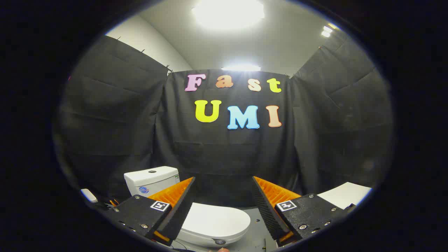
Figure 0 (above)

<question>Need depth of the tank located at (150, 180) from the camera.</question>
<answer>The depth is 0.391 metres.</answer>
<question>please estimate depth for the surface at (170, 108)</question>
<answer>It's about 1.297 metres away.</answer>
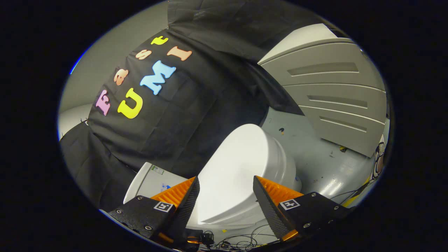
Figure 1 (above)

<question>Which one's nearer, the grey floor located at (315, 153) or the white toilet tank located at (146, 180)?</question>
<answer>the white toilet tank</answer>
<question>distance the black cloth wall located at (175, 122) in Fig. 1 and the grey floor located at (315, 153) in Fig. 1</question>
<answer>~1.100 metres</answer>
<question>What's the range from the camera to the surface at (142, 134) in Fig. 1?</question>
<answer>The depth is 0.916 metres.</answer>
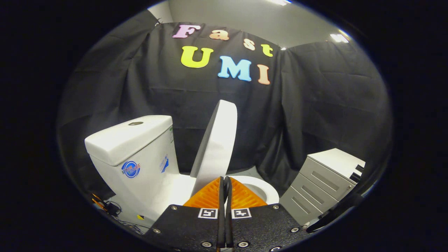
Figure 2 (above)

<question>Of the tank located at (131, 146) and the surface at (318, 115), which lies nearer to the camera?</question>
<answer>The tank located at (131, 146) is in front.</answer>
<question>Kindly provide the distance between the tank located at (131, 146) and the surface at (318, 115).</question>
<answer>Around 1.248 metres.</answer>
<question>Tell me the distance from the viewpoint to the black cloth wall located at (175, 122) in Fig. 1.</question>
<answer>0.973 metres, roughly.</answer>
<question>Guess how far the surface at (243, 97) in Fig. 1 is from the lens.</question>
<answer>About 1.072 metres.</answer>
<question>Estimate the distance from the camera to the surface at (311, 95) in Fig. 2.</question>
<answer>Roughly 0.892 metres from the viewpoint.</answer>
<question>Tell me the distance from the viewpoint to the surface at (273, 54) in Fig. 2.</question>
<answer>It's roughly 1.201 metres from the lens.</answer>
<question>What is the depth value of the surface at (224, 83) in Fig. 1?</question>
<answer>Close to 1.011 metres.</answer>
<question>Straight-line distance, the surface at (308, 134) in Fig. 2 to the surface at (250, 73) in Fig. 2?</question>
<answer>About 0.946 metres apart.</answer>
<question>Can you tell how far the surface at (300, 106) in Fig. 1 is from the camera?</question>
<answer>It's 0.360 metres away.</answer>
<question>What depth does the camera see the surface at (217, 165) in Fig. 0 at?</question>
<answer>1.133 metres from the camera.</answer>
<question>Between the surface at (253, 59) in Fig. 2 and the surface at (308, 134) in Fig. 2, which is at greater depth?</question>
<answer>The surface at (253, 59) in Fig. 2 lies farther out.</answer>
